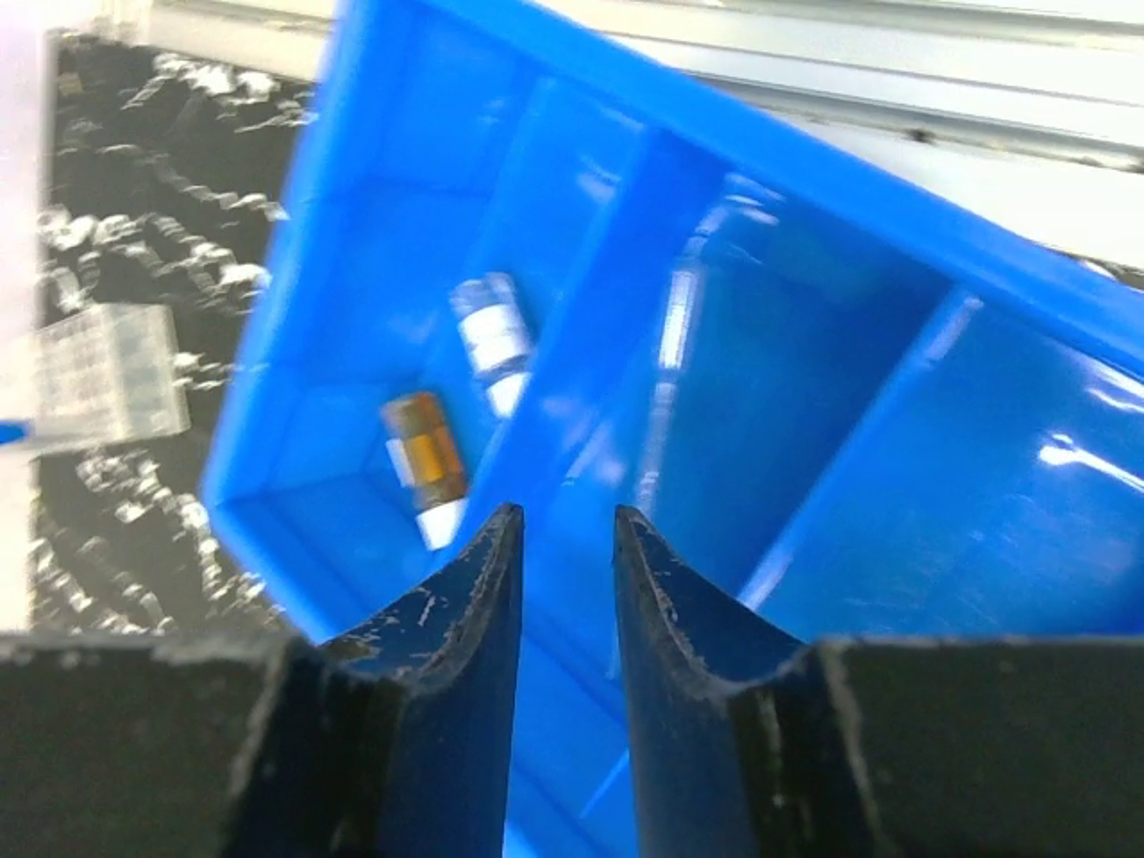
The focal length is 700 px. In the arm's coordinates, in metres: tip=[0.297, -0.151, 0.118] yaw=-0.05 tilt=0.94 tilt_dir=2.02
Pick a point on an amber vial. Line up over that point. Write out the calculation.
Amber vial: at (422, 451)
Where the gripper would land: (740, 472)
Error right in the image ≈ -0.126 m
Error up in the image ≈ 0.003 m
Image right, in the arm's axes = (cos(yaw), sin(yaw)) = (cos(-0.05), sin(-0.05)) = (0.999, -0.050)
Image up, in the arm's axes = (-sin(yaw), cos(yaw)) = (0.050, 0.999)
Move = error right × image right + error up × image up = -0.126 × (0.999, -0.050) + 0.003 × (0.050, 0.999) = (-0.126, 0.009) m
New position = tip + move = (0.297, -0.151) + (-0.126, 0.009) = (0.171, -0.142) m
Length of the move = √((-0.126)² + 0.009²) = 0.126 m
Lined up to begin with (within 0.02 m)? 0.126 ≥ 0.02, so no
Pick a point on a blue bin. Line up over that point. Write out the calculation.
Blue bin: at (773, 388)
Where the gripper would land: (740, 472)
Error right in the image ≈ 0.011 m
Error up in the image ≈ 0.028 m
Image right, in the arm's axes = (cos(yaw), sin(yaw)) = (cos(-0.05), sin(-0.05)) = (0.999, -0.050)
Image up, in the arm's axes = (-sin(yaw), cos(yaw)) = (0.050, 0.999)
Move = error right × image right + error up × image up = 0.011 × (0.999, -0.050) + 0.028 × (0.050, 0.999) = (0.012, 0.027) m
New position = tip + move = (0.297, -0.151) + (0.012, 0.027) = (0.309, -0.124) m
Length of the move = √(0.012² + 0.027²) = 0.030 m
Lined up to begin with (within 0.02 m)? 0.030 ≥ 0.02, so no
